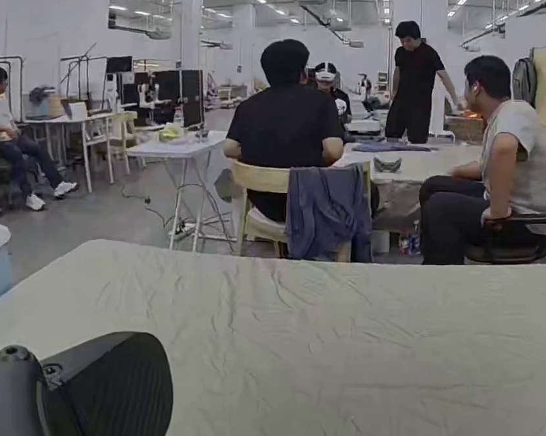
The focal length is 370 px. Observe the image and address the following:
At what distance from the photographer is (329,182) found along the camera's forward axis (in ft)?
4.517

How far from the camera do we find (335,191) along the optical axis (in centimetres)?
139.1

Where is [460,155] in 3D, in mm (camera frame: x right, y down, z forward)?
(1376, -445, 2455)

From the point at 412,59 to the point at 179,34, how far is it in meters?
5.880

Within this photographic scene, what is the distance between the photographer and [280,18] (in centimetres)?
725.1

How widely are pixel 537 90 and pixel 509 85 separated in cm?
167.6

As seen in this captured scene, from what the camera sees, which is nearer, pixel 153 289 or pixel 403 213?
pixel 153 289

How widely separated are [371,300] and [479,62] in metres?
1.084

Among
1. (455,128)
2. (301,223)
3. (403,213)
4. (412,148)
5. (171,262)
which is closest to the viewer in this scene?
(171,262)

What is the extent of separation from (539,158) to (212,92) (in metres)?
7.597

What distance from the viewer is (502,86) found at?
1.231 meters

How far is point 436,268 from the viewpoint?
103.8cm

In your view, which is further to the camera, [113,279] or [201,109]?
[201,109]

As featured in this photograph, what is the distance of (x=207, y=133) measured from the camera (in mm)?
2117

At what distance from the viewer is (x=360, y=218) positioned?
1.494m

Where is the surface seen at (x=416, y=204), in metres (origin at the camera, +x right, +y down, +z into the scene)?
(0.791, -0.065, 1.951)

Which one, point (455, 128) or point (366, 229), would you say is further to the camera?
point (455, 128)

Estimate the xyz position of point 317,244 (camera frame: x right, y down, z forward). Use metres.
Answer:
(0.165, 0.100, 1.413)

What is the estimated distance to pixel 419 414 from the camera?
1.884 feet

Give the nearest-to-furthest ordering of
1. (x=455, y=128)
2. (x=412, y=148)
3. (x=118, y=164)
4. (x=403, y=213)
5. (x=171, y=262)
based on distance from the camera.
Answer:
1. (x=171, y=262)
2. (x=403, y=213)
3. (x=412, y=148)
4. (x=118, y=164)
5. (x=455, y=128)

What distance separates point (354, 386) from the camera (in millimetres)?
669

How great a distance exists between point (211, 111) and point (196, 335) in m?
7.740

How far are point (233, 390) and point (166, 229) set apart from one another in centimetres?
223.6
